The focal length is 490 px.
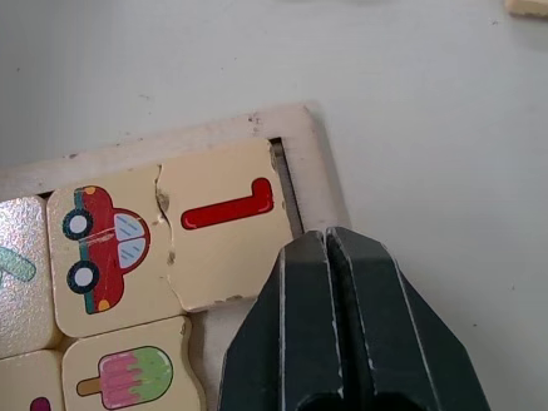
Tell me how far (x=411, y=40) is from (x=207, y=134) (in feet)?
0.19

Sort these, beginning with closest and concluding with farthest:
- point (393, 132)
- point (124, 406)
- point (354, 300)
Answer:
point (354, 300) → point (124, 406) → point (393, 132)

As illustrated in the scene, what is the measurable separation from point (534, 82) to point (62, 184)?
4.69 inches

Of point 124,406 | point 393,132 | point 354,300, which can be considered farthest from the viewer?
point 393,132

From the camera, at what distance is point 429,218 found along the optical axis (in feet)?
0.37

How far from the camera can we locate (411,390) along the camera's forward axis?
2.35 inches

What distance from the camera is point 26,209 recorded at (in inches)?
4.51

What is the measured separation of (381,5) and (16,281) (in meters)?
0.11

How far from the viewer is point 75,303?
10.7 centimetres

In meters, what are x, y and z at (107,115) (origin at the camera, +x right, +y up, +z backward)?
(-0.042, 0.023, -0.126)

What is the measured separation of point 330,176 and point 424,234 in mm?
26

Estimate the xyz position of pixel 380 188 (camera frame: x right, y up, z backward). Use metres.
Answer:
(0.025, 0.004, -0.116)

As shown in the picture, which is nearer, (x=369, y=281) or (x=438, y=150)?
(x=369, y=281)

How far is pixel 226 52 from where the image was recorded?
0.425 ft

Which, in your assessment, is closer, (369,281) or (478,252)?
(369,281)

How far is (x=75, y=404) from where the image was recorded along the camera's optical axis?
0.331 feet

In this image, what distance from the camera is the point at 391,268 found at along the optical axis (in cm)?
8.3

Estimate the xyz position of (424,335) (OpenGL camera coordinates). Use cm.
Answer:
(2.1, -1.8, -6.8)

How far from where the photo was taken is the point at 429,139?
4.70 inches

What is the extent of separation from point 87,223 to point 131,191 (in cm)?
1.2

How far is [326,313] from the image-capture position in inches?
2.74
